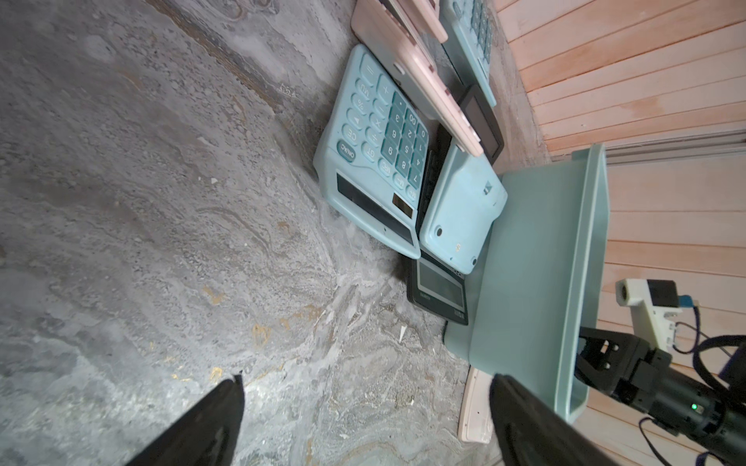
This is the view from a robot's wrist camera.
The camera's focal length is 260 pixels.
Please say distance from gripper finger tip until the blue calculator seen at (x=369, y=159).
160 mm
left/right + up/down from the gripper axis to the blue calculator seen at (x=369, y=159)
2 mm to the right, then 46 mm up
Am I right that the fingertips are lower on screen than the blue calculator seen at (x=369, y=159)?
yes
